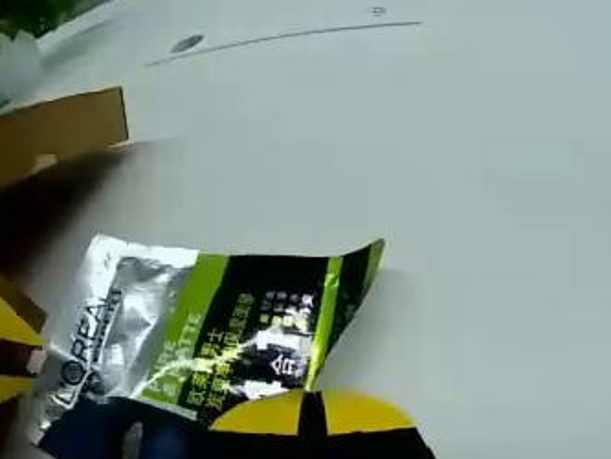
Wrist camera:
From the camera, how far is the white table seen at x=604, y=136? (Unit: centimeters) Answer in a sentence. From the lens, the white table seen at x=604, y=136 is about 17.0 cm away.
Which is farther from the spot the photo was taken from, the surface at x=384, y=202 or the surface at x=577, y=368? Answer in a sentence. Between the surface at x=384, y=202 and the surface at x=577, y=368, the one lying at greater depth is the surface at x=384, y=202.
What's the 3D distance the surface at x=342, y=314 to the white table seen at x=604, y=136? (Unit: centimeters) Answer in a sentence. The direct distance between the surface at x=342, y=314 and the white table seen at x=604, y=136 works out to 18.2 cm.
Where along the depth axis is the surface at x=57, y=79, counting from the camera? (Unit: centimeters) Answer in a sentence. Relative to the camera, the surface at x=57, y=79 sits at a depth of 48.9 cm.
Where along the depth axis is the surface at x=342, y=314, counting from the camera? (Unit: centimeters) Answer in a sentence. The estimated depth of the surface at x=342, y=314 from the camera is 14.3 cm.
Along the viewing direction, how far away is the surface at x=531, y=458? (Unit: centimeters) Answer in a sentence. From the look of it, the surface at x=531, y=458 is 9.6 cm from the camera.
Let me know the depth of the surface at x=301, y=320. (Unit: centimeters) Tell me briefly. The scene depth at the surface at x=301, y=320 is 14.8 cm.
